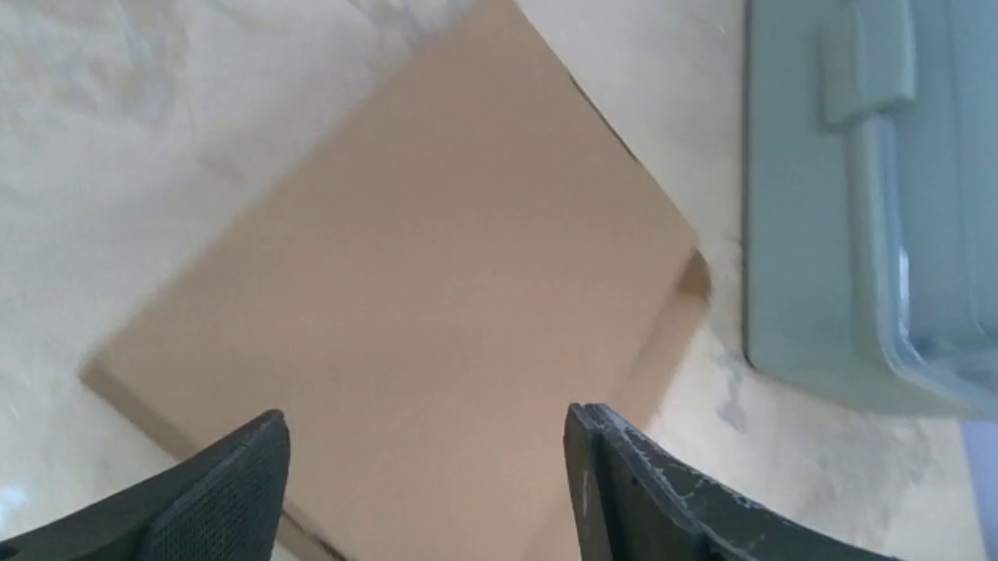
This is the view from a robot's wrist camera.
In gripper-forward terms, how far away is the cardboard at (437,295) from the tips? Approximately 115 millimetres.
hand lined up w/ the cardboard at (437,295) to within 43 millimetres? No.
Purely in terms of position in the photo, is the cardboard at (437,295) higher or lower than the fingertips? Higher.
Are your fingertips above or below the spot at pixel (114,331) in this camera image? Below.
